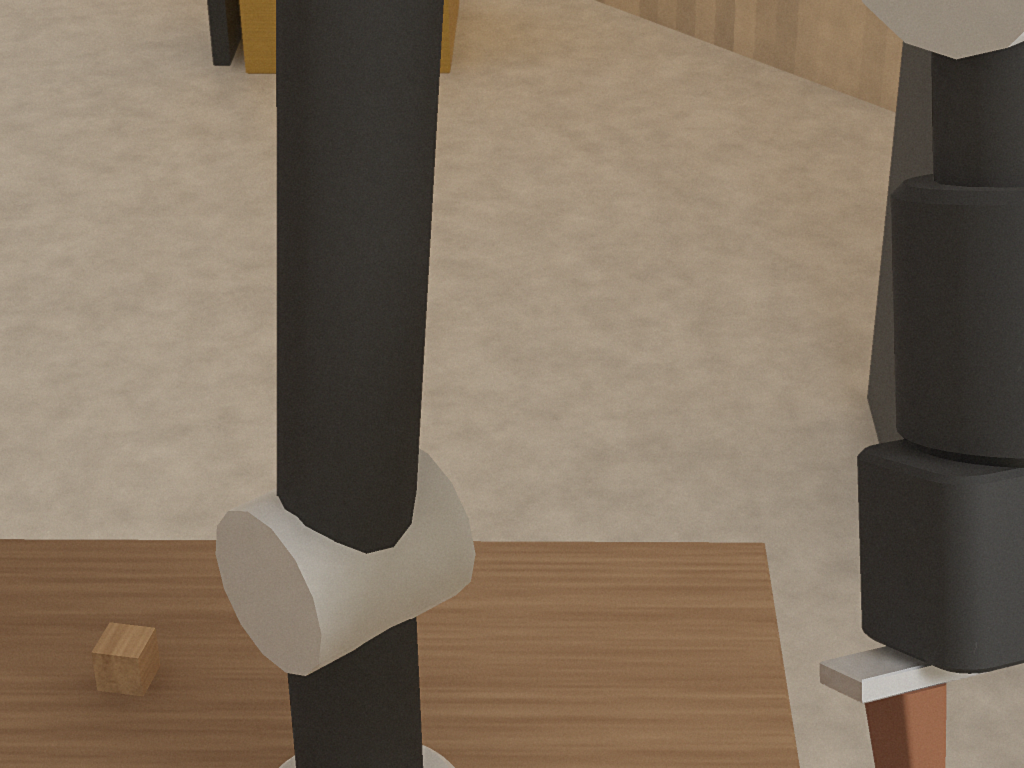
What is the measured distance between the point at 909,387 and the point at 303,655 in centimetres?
30.6

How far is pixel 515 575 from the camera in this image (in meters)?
0.98

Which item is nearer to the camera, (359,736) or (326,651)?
(326,651)

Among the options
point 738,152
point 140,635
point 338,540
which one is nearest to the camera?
point 338,540

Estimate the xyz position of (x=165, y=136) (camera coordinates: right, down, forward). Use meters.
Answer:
(-0.627, -0.448, 3.461)

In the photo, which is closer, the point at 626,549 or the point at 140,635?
the point at 140,635

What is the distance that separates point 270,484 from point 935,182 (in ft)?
6.81

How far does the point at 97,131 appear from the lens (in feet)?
11.43

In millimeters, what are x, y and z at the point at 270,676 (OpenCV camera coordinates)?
(-115, 139, 911)

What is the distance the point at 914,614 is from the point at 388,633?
0.975 feet

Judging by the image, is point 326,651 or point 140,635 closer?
point 326,651

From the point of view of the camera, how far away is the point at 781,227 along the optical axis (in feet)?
10.24

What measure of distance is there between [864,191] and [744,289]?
42.0 centimetres

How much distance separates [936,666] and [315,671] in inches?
12.69

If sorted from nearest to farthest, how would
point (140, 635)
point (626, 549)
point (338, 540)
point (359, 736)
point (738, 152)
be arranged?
point (338, 540), point (359, 736), point (140, 635), point (626, 549), point (738, 152)

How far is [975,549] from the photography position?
44.7 centimetres

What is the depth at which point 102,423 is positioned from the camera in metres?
2.63

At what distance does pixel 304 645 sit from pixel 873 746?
274 millimetres

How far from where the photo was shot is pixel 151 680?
0.91 m

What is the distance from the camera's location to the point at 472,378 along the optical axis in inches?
107.06

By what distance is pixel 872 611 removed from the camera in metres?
0.48

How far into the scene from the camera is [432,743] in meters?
0.87

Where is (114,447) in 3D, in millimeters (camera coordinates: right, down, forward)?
(-535, 86, 2574)
